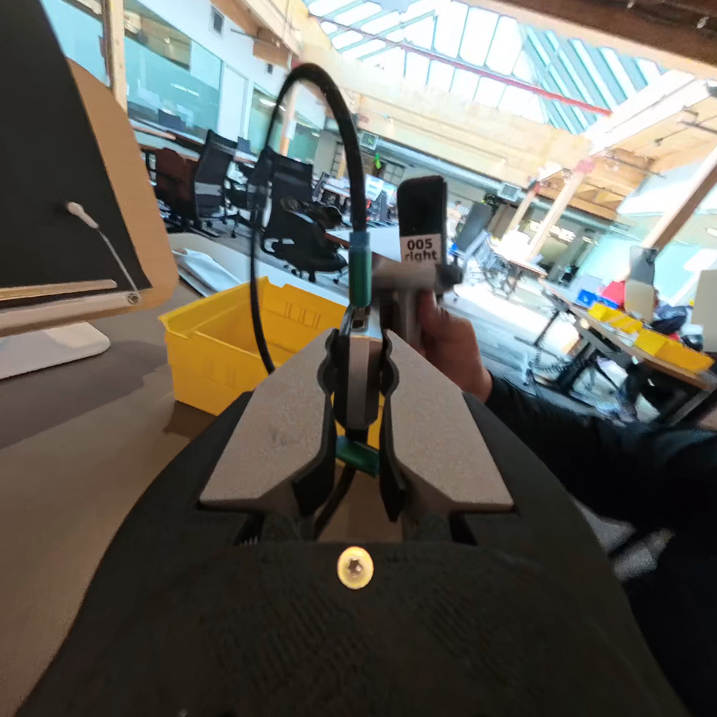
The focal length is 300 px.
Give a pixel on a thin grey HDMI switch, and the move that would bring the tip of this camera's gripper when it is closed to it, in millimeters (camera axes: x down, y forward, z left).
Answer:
(359, 372), offset (20, -39, -1)

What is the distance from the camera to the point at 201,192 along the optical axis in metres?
2.46

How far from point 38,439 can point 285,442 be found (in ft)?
1.01

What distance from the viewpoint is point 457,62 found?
4.96 meters

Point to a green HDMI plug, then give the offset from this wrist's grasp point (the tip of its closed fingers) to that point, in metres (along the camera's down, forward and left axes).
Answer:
(360, 279), offset (-0.021, -0.019, -0.001)

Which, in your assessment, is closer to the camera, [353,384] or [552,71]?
[353,384]

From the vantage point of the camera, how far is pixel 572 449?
1.107ft

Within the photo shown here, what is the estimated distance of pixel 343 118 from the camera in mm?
111

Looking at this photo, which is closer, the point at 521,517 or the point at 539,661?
the point at 539,661

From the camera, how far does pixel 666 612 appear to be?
0.26m

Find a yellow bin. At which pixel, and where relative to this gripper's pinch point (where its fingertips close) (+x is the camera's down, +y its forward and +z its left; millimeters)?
[217,349], offset (6, 124, 129)

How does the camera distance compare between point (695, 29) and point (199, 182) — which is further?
point (695, 29)

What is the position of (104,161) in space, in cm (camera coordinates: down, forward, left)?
(-19.9, 30.5, 25.7)

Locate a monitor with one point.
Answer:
(58, 155)

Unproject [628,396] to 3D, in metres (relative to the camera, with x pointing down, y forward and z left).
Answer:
(0.309, 2.456, -2.206)

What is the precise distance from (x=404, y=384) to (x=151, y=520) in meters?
0.07

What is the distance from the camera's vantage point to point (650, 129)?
4.64 m

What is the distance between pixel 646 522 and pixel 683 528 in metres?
0.04

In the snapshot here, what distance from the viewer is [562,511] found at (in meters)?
0.06

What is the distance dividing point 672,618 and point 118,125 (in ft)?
2.31

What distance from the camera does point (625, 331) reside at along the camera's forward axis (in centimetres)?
217.8
